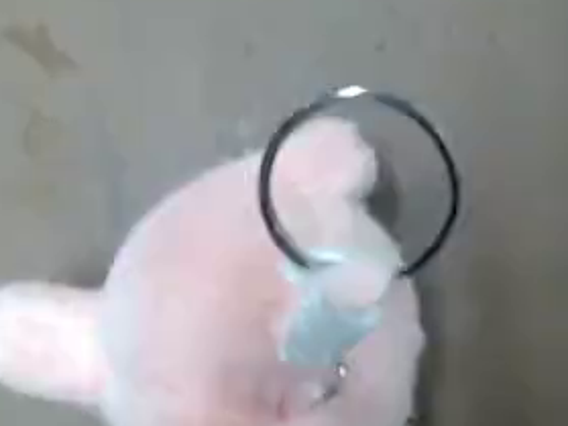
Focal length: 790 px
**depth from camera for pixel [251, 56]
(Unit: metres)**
0.210 metres

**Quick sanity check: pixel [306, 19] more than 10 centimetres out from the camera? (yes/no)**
yes

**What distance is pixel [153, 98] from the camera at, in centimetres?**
21.3 centimetres

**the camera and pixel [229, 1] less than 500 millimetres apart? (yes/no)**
yes

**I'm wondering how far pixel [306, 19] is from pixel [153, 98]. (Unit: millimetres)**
45 millimetres

